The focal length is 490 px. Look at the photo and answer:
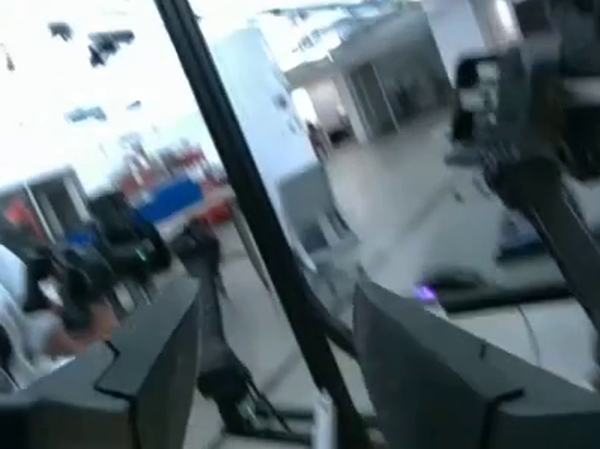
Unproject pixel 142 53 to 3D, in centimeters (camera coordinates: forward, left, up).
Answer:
(431.1, 145.7, 158.1)

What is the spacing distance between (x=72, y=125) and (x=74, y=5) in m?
1.024

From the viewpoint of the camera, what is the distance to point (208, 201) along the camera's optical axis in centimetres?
352.6

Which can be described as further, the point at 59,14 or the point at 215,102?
the point at 59,14

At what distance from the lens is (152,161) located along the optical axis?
14.674 ft

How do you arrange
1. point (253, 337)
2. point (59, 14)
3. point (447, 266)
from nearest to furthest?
point (447, 266)
point (253, 337)
point (59, 14)

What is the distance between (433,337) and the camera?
0.080 m

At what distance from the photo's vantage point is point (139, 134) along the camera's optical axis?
171.14 inches

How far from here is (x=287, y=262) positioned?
0.678 meters

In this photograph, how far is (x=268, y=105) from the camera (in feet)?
13.433

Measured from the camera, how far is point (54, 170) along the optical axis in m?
3.953

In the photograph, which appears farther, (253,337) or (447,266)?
(253,337)

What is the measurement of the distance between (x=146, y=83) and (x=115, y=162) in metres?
0.805

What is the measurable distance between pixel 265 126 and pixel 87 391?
4.116 metres

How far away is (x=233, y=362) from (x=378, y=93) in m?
4.711

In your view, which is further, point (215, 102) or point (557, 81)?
point (215, 102)

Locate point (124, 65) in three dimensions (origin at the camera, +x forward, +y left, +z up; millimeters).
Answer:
(4225, 1598, 1448)

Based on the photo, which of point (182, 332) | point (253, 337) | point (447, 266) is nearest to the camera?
point (182, 332)

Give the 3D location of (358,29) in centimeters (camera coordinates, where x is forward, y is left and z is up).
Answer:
(502.6, -57.3, 197.9)

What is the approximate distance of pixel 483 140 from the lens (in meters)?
0.316

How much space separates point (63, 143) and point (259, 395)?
12.415 feet

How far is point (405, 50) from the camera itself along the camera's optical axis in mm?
5247

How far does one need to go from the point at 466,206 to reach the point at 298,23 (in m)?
3.872
